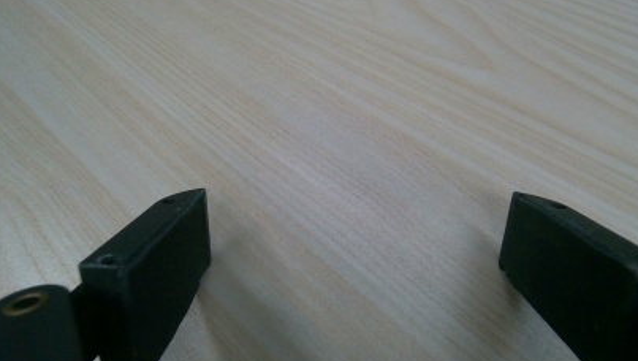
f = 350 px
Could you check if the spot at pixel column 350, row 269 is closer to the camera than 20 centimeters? Yes.
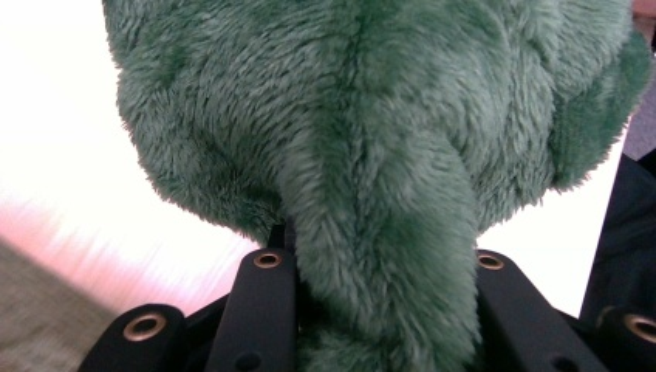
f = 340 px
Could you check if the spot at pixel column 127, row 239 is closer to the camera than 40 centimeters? Yes.
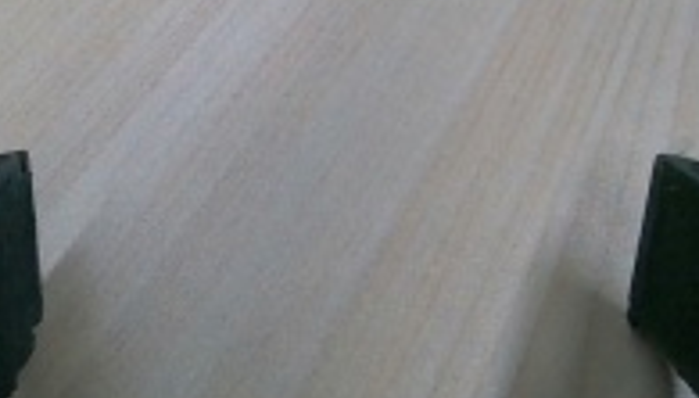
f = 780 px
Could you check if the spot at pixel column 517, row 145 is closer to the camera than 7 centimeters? No.
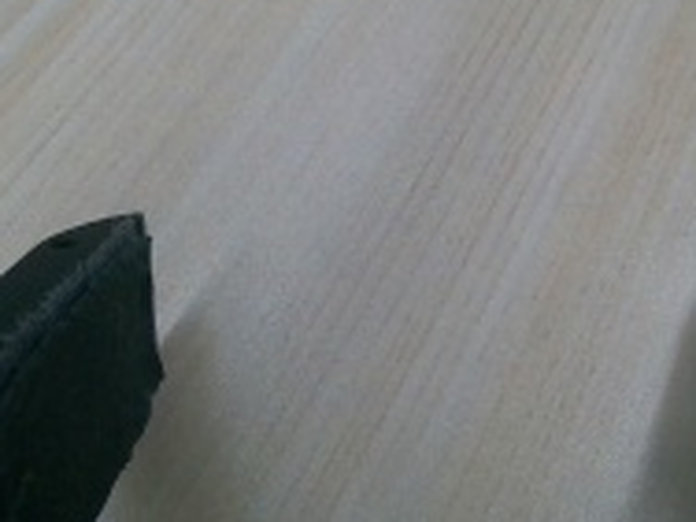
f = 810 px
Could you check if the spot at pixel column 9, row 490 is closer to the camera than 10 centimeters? Yes.
